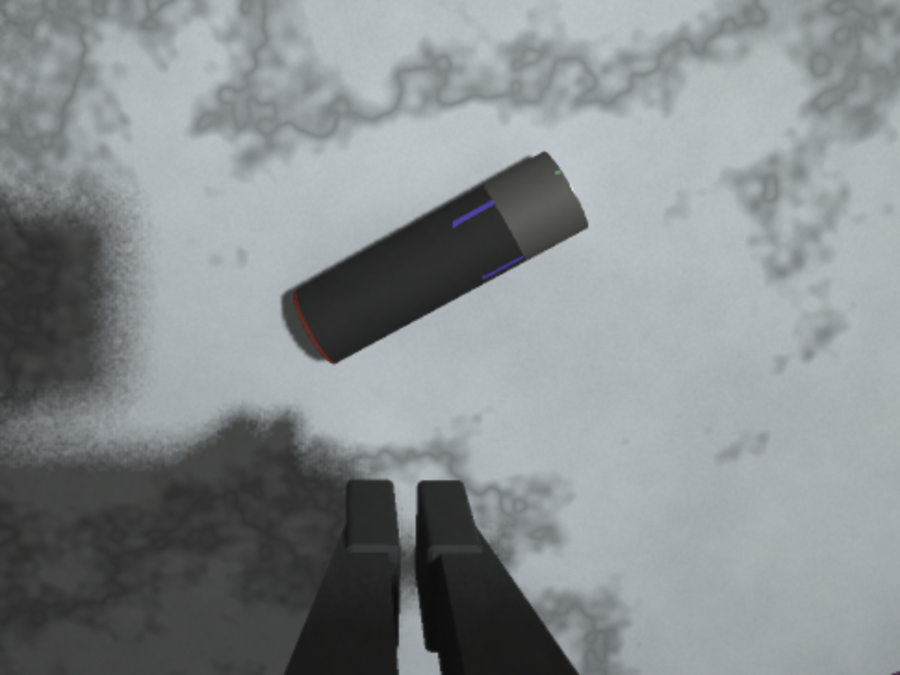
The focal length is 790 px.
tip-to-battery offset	right 1.3 centimeters; up 2.1 centimeters; forward 7.7 centimeters
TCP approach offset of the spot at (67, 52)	10.1 centimeters
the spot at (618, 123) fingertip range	12.3 centimeters
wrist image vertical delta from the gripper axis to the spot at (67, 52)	up 6.8 centimeters
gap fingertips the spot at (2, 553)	16.6 centimeters
